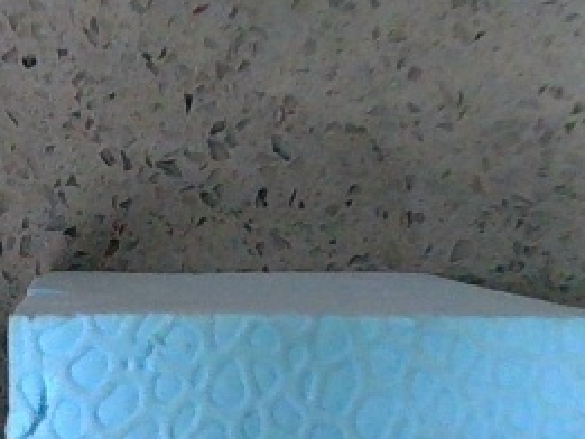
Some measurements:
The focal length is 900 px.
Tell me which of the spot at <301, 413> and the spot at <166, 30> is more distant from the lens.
the spot at <166, 30>

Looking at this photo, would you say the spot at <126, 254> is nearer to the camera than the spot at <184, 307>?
nope

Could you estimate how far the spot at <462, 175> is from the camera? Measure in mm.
149 millimetres

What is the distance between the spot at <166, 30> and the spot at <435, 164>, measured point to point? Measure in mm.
47 millimetres

